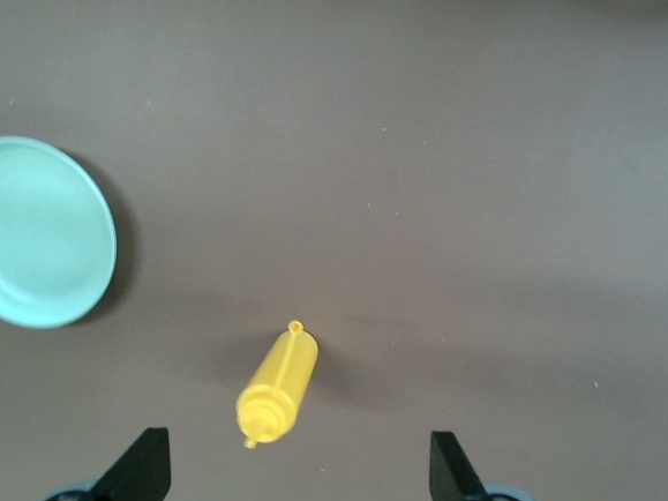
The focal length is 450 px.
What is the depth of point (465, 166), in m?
0.43
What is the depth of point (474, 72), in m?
0.41
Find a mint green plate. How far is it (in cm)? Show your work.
Pixel: (37, 222)
Edge pixels: (39, 141), (39, 327)
Apparent size = 327 − 141 = 186 px
Physical size ≈ 19.9 cm
Depth = focal length × physical size / apparent size = 450 × 19.9 / 186 = 48.1 cm
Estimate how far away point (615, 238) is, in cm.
43.0
